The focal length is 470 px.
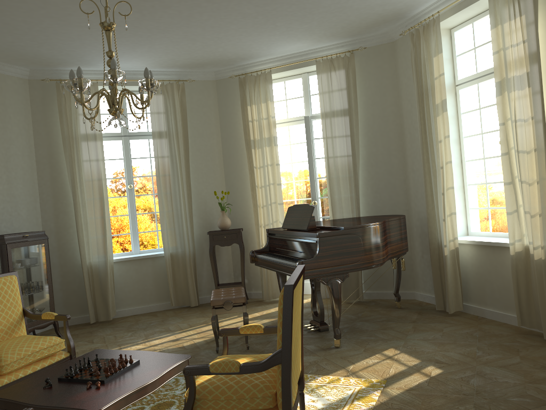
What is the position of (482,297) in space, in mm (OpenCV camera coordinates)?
(2341, 1035, 5288)

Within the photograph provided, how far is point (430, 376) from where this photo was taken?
3780 mm

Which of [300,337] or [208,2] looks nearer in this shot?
[300,337]

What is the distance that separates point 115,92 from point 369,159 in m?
4.17

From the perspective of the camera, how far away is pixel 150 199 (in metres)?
7.45

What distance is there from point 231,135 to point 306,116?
122cm

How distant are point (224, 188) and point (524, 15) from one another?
4.70 meters

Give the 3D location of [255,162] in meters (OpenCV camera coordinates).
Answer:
(-0.27, -0.64, 7.11)

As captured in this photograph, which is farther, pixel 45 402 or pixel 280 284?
pixel 280 284

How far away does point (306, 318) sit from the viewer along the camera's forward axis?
19.4 ft

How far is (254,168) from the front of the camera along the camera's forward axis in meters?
7.18

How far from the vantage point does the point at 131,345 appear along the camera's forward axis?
5.43 meters

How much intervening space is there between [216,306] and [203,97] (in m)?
3.82

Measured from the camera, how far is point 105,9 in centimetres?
346

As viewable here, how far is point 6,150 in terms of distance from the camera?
622cm

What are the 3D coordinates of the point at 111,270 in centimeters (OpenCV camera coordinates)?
(-231, 94, 674)

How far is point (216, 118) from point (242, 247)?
2.11 meters

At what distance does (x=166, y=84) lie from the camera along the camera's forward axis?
23.3 ft

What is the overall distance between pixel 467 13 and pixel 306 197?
3310 mm

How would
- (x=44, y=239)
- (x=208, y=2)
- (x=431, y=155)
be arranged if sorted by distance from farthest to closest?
(x=44, y=239) > (x=431, y=155) > (x=208, y=2)

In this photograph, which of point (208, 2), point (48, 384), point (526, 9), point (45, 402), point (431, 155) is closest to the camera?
point (45, 402)

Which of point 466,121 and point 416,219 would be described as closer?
point 466,121

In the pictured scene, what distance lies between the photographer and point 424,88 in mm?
5611
